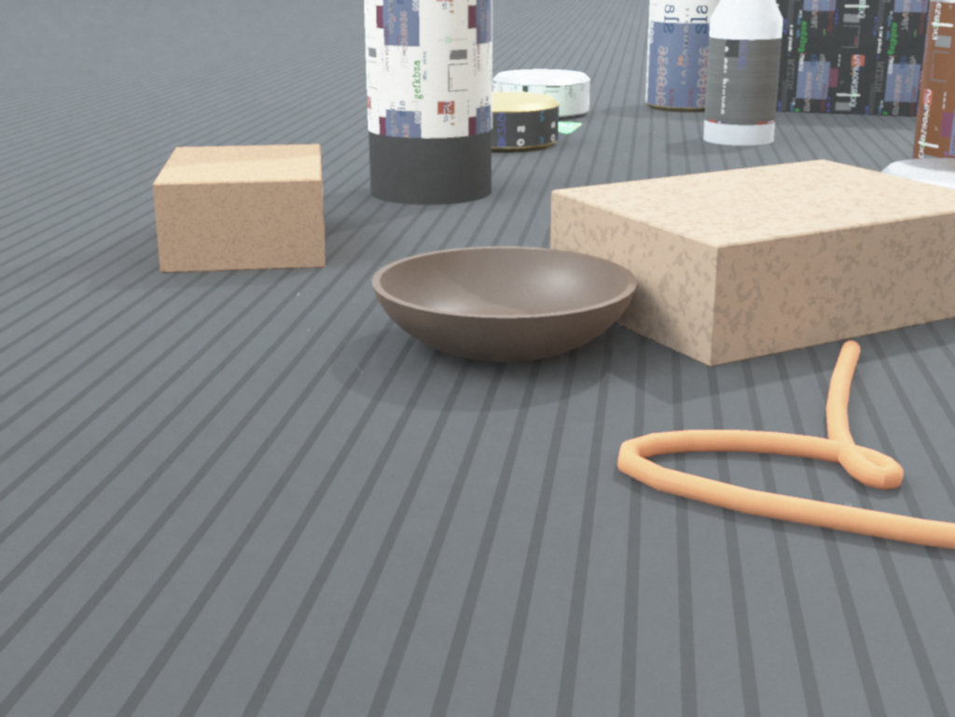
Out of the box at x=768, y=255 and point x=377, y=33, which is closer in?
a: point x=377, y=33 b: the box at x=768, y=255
b
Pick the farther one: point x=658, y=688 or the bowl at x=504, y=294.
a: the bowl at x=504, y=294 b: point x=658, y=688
a
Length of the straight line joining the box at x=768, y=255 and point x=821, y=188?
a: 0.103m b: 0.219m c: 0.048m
a
